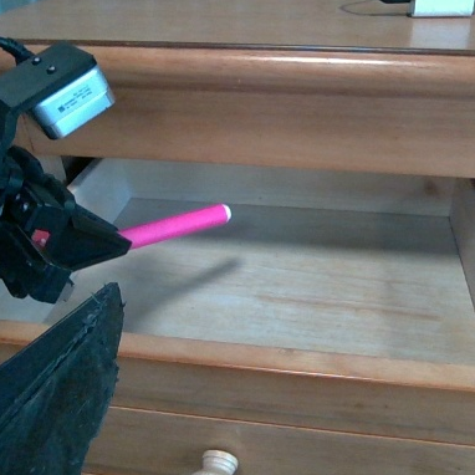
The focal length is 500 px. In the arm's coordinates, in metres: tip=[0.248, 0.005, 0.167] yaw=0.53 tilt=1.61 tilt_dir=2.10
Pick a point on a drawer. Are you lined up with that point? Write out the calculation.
Drawer: pixel (289, 373)
Going straight down, the gripper lands: below the image
Error right in the image ≈ -0.005 m
Error up in the image ≈ 0.076 m
Image right, in the arm's axes = (cos(yaw), sin(yaw)) = (cos(0.53), sin(0.53)) = (0.863, 0.506)
Image up, in the arm's axes = (-sin(yaw), cos(yaw)) = (-0.506, 0.863)
Move = error right × image right + error up × image up = -0.005 × (0.863, 0.506) + 0.076 × (-0.506, 0.863) = (-0.043, 0.063) m
Goal = tip + move = (0.248, 0.005) + (-0.043, 0.063) = (0.205, 0.068) m
Distance to move = √((-0.043)² + 0.063²) = 0.076 m
Lined up (within 0.02 m)? 0.076 ≥ 0.02, so no
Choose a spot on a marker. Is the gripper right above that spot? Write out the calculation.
Marker: pixel (178, 225)
Going straight down, the gripper lands: below the image
Error right in the image ≈ -0.076 m
Error up in the image ≈ 0.200 m
Image right, in the arm's axes = (cos(yaw), sin(yaw)) = (cos(0.53), sin(0.53)) = (0.863, 0.506)
Image up, in the arm's axes = (-sin(yaw), cos(yaw)) = (-0.506, 0.863)
Move = error right × image right + error up × image up = -0.076 × (0.863, 0.506) + 0.200 × (-0.506, 0.863) = (-0.167, 0.134) m
Goal = tip + move = (0.248, 0.005) + (-0.167, 0.134) = (0.081, 0.139) m
Distance to move = √((-0.167)² + 0.134²) = 0.214 m
Lined up (within 0.02 m)? 0.214 ≥ 0.02, so no
